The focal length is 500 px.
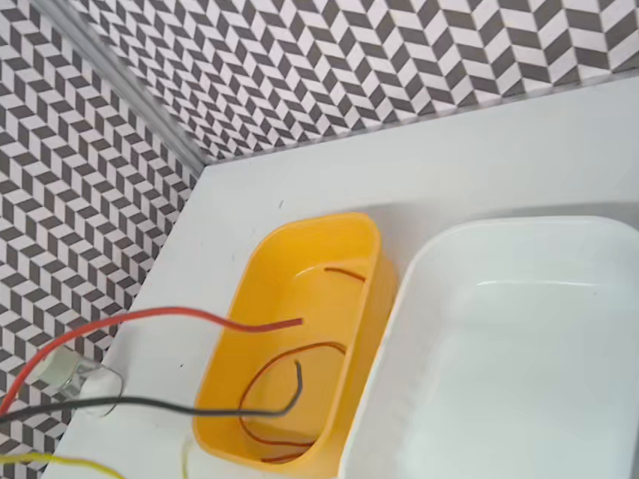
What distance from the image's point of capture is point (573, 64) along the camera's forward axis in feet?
1.825

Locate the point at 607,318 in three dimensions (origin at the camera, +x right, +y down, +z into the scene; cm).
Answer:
(20.1, 5.6, 41.4)

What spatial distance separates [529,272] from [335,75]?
34.4 centimetres

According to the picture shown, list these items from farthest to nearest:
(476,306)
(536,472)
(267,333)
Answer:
(267,333) → (476,306) → (536,472)

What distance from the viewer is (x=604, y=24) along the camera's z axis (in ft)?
1.700

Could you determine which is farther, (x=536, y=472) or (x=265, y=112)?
(x=265, y=112)

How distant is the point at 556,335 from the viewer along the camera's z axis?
16.91 inches

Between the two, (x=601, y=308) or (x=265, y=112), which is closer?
(x=601, y=308)

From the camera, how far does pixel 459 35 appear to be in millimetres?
572

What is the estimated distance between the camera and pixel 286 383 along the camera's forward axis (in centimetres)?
54.3

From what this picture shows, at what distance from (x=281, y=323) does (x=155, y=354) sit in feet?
0.821

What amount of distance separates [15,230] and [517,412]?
26.75 inches

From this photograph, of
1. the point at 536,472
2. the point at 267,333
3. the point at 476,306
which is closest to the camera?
the point at 536,472

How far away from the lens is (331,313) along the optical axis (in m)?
0.576

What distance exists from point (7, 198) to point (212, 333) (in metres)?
0.366

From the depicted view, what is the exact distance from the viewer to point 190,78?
770 mm

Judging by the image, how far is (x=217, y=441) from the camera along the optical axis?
0.491m

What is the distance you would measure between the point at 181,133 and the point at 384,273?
536mm

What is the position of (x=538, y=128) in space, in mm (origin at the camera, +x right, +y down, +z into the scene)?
(214, -105, 581)

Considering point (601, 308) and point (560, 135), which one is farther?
point (560, 135)

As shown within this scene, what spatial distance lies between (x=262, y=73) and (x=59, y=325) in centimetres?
48.6

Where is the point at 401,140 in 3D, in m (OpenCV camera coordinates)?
(0.099, -0.117, 0.692)

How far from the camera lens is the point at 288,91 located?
0.727m
